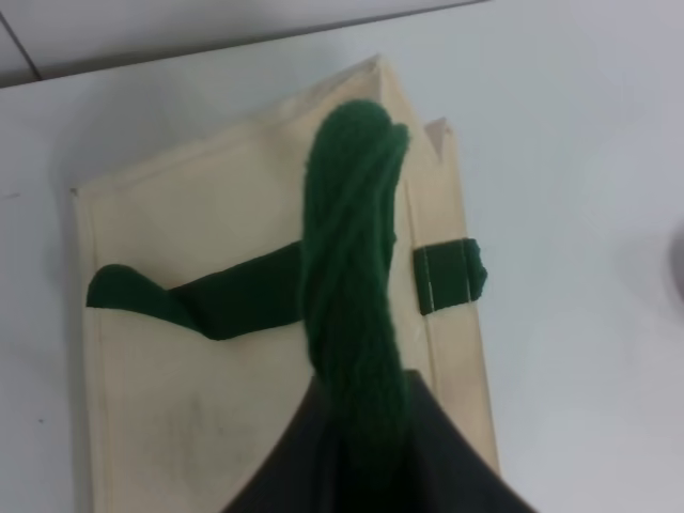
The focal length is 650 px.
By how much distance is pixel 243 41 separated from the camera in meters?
0.446

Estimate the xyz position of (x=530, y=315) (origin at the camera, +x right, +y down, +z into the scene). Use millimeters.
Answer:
(126, 38, 449)

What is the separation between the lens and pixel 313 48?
449 mm

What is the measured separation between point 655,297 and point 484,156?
15.8cm

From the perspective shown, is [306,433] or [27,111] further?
[27,111]

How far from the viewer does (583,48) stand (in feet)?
1.587

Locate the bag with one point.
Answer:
(193, 278)

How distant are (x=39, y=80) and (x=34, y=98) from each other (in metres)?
0.014

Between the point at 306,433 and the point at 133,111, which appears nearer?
the point at 306,433

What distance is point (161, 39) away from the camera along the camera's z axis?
0.420m

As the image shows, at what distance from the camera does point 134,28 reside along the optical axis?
0.401 m

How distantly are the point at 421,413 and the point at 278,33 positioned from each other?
39.6 centimetres

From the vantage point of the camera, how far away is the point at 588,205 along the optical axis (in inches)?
18.39

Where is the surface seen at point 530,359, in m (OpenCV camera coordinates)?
(0.125, 0.068, 0.445)

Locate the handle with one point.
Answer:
(353, 268)

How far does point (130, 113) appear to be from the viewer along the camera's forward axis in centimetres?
43.0

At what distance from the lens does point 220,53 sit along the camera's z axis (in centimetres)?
43.9

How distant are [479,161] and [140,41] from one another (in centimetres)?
23.8
